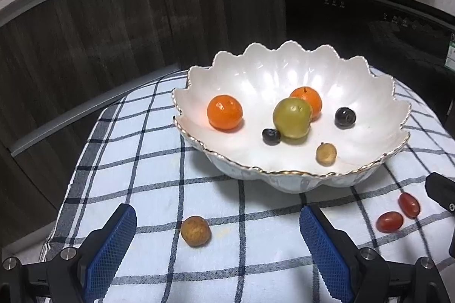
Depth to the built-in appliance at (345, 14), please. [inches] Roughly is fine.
19 inches or so.
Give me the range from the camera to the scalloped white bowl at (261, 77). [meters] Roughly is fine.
I'd say 0.36 meters.
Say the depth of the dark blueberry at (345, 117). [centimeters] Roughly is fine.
Roughly 26 centimeters.
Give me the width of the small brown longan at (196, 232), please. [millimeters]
That'd be about 24 millimeters.
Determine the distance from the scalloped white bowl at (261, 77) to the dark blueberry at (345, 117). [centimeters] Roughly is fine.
Roughly 15 centimeters in a straight line.
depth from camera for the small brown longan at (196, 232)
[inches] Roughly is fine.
7 inches or so.
